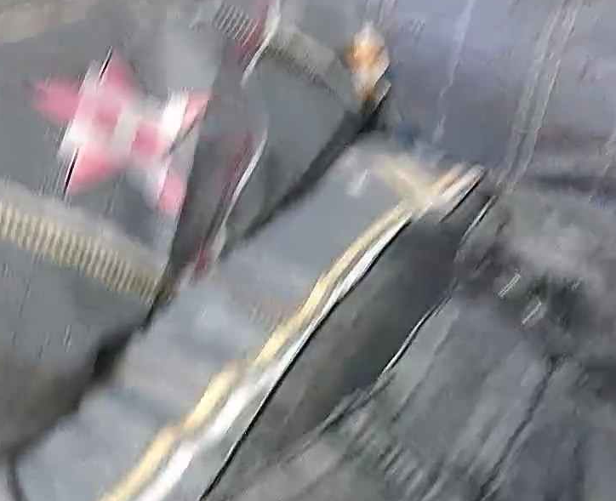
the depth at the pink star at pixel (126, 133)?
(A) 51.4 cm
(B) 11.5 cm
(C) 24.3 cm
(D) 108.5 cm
(C) 24.3 cm
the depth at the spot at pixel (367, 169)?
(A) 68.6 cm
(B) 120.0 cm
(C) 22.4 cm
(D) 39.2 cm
(D) 39.2 cm
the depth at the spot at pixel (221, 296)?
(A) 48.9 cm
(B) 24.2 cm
(B) 24.2 cm
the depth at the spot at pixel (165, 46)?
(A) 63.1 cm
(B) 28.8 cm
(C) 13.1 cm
(B) 28.8 cm
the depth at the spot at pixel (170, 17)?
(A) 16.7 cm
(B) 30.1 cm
(B) 30.1 cm
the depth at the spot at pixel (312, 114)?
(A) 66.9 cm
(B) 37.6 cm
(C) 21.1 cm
(B) 37.6 cm
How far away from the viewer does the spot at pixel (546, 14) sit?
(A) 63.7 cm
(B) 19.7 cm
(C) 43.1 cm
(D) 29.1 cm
(C) 43.1 cm
